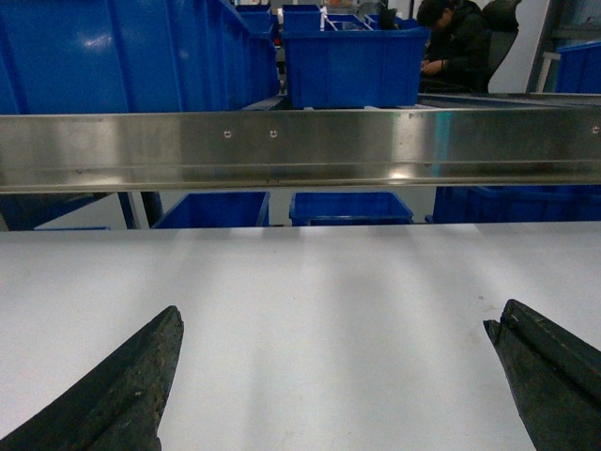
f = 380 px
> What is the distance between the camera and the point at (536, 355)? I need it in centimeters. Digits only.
8.6
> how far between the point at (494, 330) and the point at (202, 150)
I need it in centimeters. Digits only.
43.4
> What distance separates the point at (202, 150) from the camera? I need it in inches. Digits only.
18.5
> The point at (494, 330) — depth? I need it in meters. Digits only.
0.100
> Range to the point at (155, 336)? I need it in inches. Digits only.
3.3
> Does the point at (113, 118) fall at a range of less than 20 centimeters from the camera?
Nope.
